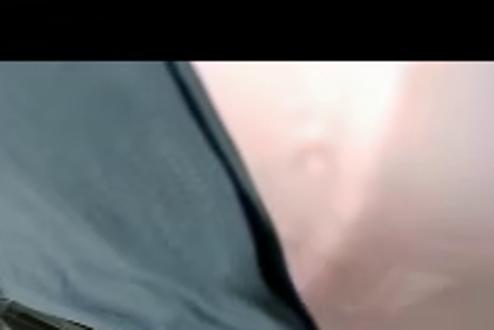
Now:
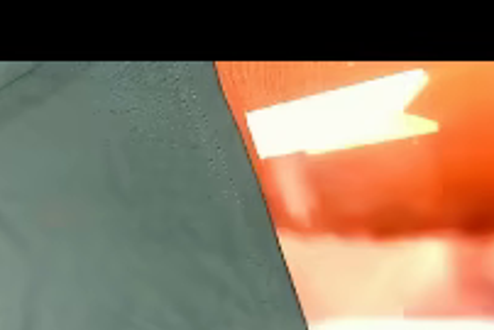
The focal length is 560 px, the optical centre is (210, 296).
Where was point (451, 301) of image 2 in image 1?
out of view
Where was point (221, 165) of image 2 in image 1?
out of view
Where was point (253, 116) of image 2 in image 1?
out of view
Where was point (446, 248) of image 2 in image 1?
out of view
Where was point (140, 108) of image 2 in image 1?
out of view
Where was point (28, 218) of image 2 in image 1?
out of view
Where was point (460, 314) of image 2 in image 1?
out of view
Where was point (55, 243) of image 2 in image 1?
out of view
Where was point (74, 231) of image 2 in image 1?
out of view
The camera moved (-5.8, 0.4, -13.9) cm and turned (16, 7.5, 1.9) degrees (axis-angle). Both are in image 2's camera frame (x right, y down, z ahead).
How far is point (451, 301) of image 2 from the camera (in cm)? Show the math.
Match in image 1: out of view, so can't triangulate
Depth by eye ≈ 23.6 cm
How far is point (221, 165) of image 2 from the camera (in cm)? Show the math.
Match in image 1: out of view, so can't triangulate
Depth by eye ≈ 25.4 cm
